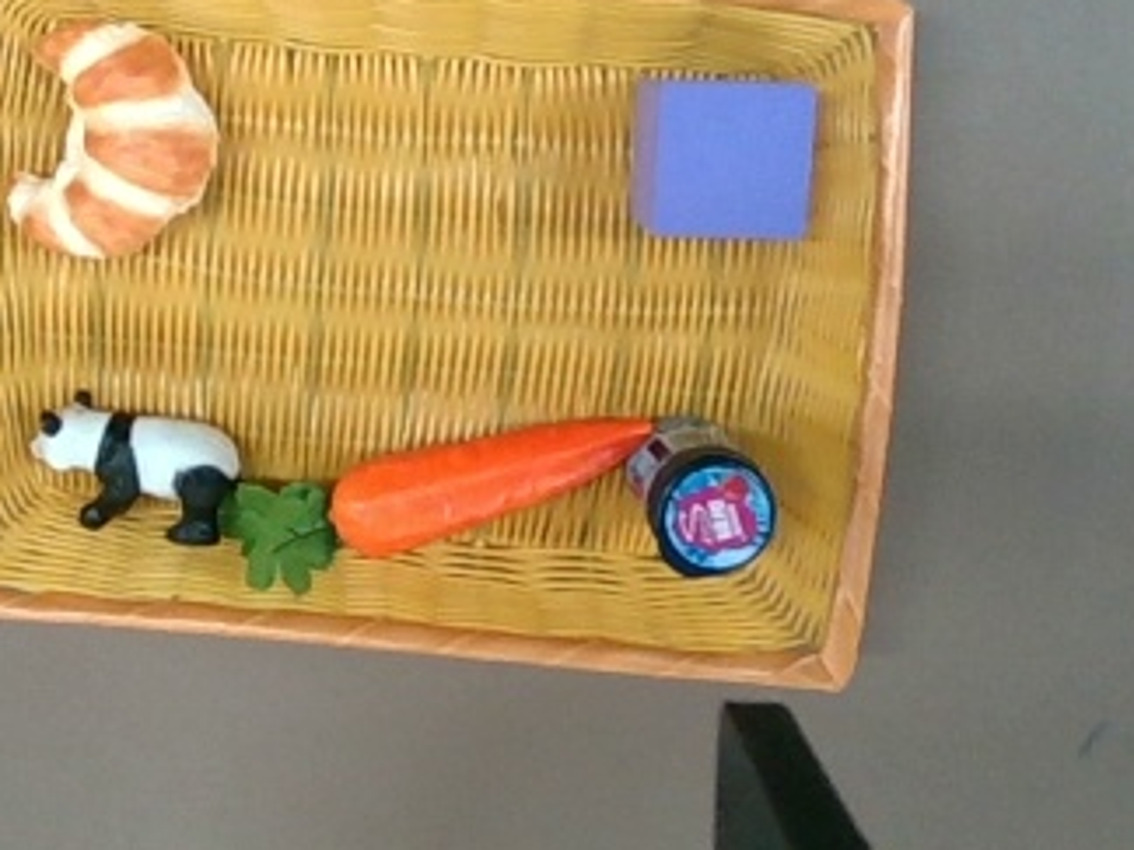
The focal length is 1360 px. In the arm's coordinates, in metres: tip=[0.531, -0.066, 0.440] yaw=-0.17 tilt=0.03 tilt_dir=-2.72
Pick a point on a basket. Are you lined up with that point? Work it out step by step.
Basket: at (411, 264)
Where the gripper would land: (404, 308)
Offset right in the image ≈ 0.004 m
Offset up in the image ≈ 0.020 m
Image right, in the arm's axes = (cos(yaw), sin(yaw)) = (cos(-0.17), sin(-0.17)) = (0.986, -0.169)
Image up, in the arm's axes = (-sin(yaw), cos(yaw)) = (0.169, 0.986)
Move = offset right × image right + offset up × image up = 0.004 × (0.986, -0.169) + 0.020 × (0.169, 0.986) = (0.007, 0.019) m
Target = tip + move = (0.531, -0.066) + (0.007, 0.019) = (0.538, -0.047) m
Distance to move = √(0.007² + 0.019²) = 0.02025 m
Lined up (within 0.02 m)? 0.02025 ≥ 0.02, so no
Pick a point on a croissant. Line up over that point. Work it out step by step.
Croissant: at (148, 134)
Where the gripper would land: (404, 308)
Offset right in the image ≈ -0.100 m
Offset up in the image ≈ 0.079 m
Image right, in the arm's axes = (cos(yaw), sin(yaw)) = (cos(-0.17), sin(-0.17)) = (0.986, -0.169)
Image up, in the arm's axes = (-sin(yaw), cos(yaw)) = (0.169, 0.986)
Move = offset right × image right + offset up × image up = -0.100 × (0.986, -0.169) + 0.079 × (0.169, 0.986) = (-0.085, 0.095) m
Target = tip + move = (0.531, -0.066) + (-0.085, 0.095) = (0.446, 0.029) m
Distance to move = √((-0.085)² + 0.095²) = 0.127 m
Lined up already (within 0.02 m)? 0.127 ≥ 0.02, so no
